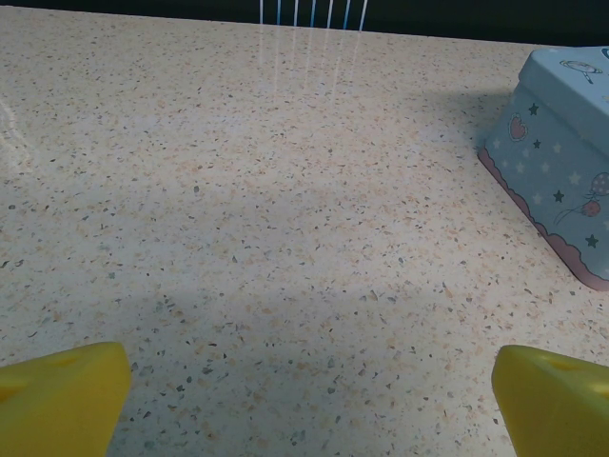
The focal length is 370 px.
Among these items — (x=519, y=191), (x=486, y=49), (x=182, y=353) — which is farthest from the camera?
(x=486, y=49)

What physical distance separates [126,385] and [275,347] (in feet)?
0.265

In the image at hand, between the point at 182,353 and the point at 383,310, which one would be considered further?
the point at 383,310

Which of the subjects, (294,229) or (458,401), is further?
(294,229)

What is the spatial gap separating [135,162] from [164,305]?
0.353 feet

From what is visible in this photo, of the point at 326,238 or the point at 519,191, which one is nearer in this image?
the point at 326,238

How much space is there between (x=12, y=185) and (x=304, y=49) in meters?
0.267

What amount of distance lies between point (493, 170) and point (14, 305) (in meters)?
0.289

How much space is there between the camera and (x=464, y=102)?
0.321 metres

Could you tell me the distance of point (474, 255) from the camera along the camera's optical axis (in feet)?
0.692

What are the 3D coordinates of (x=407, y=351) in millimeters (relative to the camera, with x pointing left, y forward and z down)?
(-48, 171, 57)

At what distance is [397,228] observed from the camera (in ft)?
0.718

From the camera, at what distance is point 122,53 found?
0.322m

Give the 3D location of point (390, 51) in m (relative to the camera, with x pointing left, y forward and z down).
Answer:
(-0.087, 0.371, -0.177)

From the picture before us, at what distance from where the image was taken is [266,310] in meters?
0.178

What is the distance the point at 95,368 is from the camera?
81 mm

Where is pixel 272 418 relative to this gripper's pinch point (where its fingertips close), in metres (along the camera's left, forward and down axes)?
(0.014, 0.055, 0.042)

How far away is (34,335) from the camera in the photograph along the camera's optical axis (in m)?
0.160

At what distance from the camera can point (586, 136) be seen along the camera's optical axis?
0.620ft

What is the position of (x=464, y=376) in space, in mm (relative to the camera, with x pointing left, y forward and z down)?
(-72, 166, 67)

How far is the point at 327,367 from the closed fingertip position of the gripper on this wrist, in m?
0.076

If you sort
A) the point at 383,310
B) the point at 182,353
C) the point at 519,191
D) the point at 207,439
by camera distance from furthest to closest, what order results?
the point at 519,191 → the point at 383,310 → the point at 182,353 → the point at 207,439

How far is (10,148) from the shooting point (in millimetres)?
233

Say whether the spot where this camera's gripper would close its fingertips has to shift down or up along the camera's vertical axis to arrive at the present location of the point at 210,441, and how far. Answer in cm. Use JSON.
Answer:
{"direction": "down", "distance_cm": 4.7}

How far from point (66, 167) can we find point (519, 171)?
28.5cm

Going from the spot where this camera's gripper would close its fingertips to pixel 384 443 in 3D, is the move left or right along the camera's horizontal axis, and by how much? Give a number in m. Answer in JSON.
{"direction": "right", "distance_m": 0.031}

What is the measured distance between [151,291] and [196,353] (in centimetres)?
4.0
